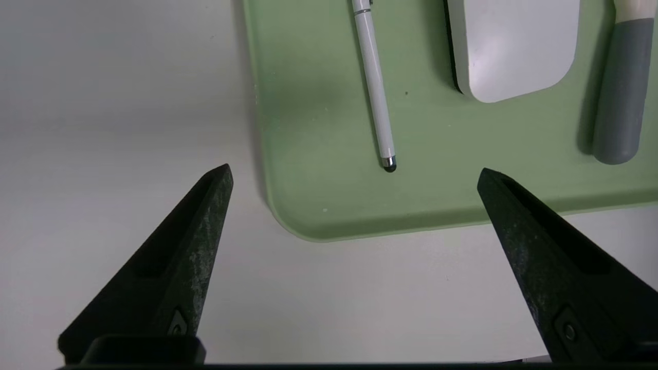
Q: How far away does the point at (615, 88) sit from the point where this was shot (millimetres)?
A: roughly 197 millimetres
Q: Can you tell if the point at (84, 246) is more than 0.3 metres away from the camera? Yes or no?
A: no
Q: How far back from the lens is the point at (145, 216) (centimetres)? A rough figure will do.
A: roughly 20 centimetres
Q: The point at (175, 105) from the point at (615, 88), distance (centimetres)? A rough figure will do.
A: roughly 26 centimetres
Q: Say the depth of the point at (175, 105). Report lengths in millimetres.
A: roughly 187 millimetres
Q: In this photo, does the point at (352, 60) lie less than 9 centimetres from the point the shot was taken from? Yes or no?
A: no
